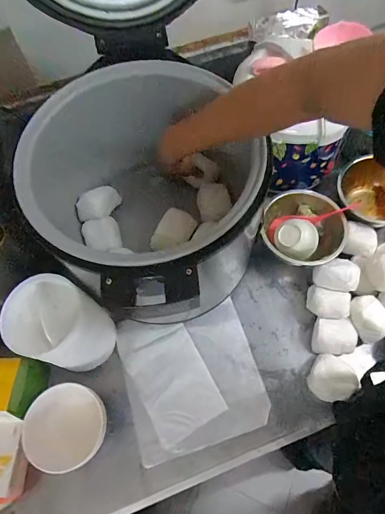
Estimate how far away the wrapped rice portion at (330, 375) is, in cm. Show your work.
Opposite edges: (306, 382), (360, 382)
Real size ≈ 9.7 cm
Apparent size = 360 - 306 = 54 px
Focal length ≈ 350 px
Depth = focal length · real size / apparent size = 350 · 9.7 / 54 = 62.9 cm
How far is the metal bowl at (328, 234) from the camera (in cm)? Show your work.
Opposite edges: (260, 230), (348, 230)
Real size ≈ 18.3 cm
Apparent size = 348 - 260 = 88 px
Depth = focal length · real size / apparent size = 350 · 18.3 / 88 = 72.8 cm
